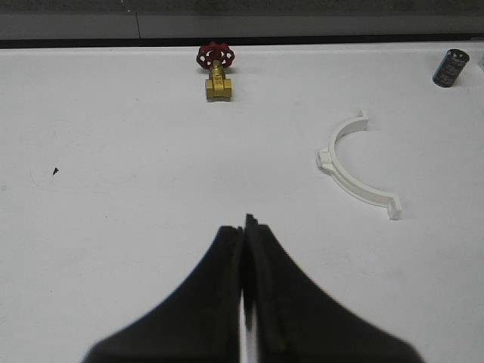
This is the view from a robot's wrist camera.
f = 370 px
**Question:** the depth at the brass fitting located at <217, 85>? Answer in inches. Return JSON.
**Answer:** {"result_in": 19.0}

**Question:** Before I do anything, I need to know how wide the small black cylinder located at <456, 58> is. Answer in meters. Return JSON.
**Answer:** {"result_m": 0.029}

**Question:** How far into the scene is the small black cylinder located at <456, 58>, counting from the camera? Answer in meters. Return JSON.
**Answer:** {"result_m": 0.506}

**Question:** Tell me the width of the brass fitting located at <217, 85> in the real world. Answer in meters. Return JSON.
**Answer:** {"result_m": 0.028}

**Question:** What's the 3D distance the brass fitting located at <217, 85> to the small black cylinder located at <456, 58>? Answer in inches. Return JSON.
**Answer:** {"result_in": 12.8}

